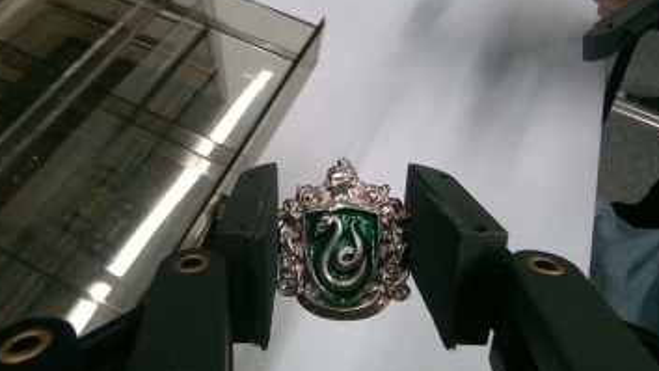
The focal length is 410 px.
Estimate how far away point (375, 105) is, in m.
0.299
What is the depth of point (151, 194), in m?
0.244
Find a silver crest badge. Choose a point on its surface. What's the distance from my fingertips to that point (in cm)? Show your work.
Where the fingertips would meet: at (341, 198), depth ≈ 11.4 cm
Silver crest badge: at (343, 273), depth ≈ 8.4 cm
Ahead = object depth − fingertip depth = 8.4 − 11.4 = -3.0 cm
Right of the fingertips ≈ -0.2 cm
Down from the fingertips ≈ 1.4 cm
Total distance = √(ahead² + right² + down²) = √((-3.0)² + (-0.2)² + 1.4²) = 3.3 cm
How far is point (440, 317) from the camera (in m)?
0.077
